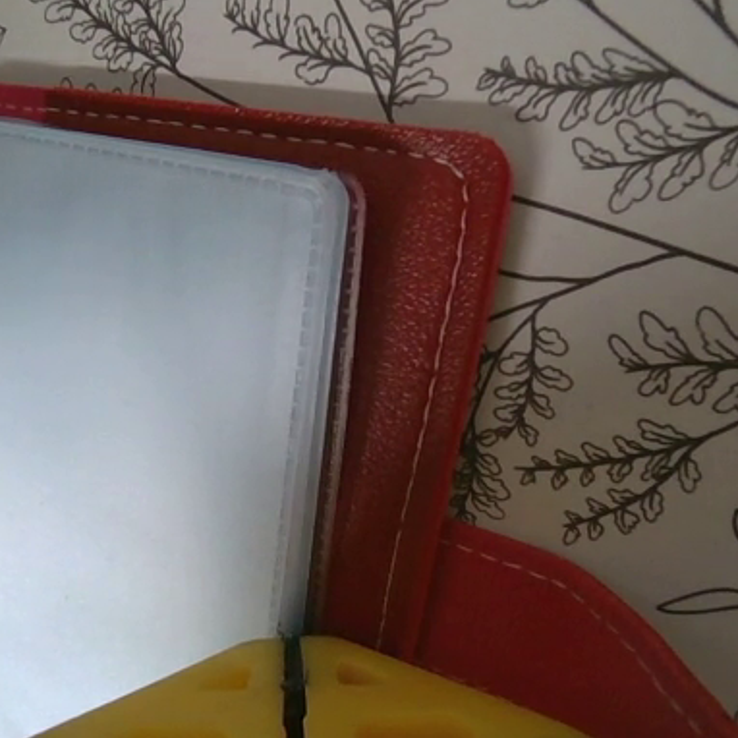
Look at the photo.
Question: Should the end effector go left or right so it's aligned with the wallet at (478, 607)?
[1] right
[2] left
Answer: [1]

